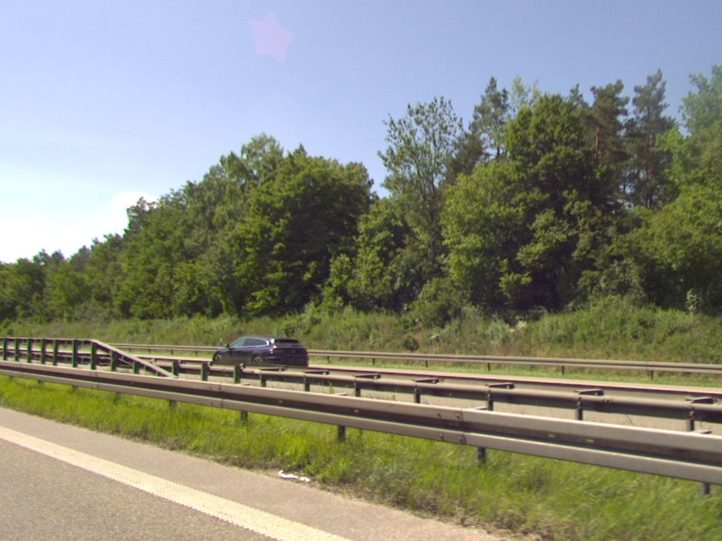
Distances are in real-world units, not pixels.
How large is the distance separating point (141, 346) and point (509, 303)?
38229 millimetres

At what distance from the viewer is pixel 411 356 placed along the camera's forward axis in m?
38.1

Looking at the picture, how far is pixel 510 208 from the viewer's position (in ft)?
124

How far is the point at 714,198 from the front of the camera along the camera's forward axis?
29.7m

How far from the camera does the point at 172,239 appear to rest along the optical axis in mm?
74493

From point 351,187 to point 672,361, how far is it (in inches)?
1255

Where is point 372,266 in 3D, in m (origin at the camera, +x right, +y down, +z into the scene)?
(0.85, -0.28, 46.69)

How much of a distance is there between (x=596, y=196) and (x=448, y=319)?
10911 mm

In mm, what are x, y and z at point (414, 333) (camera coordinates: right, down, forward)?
(3265, 3703, 40659)

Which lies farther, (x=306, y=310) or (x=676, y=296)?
(x=306, y=310)

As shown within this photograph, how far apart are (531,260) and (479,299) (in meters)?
7.71

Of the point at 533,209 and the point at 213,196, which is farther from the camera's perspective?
the point at 213,196

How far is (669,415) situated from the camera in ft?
22.3

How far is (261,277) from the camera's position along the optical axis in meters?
62.2

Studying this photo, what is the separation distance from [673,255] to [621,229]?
10.8 m

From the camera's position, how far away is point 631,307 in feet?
103

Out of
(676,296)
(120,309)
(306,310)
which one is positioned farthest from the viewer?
(120,309)

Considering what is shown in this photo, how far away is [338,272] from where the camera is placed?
49745 millimetres

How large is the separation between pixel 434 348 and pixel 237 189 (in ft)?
119

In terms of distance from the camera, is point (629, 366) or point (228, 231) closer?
point (629, 366)

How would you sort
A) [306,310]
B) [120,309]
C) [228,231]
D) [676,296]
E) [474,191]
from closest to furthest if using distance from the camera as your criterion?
[676,296] → [474,191] → [306,310] → [228,231] → [120,309]

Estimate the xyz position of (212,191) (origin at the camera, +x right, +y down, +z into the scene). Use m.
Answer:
(-15.13, -7.91, 73.84)

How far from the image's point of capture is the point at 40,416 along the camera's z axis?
38.7 feet
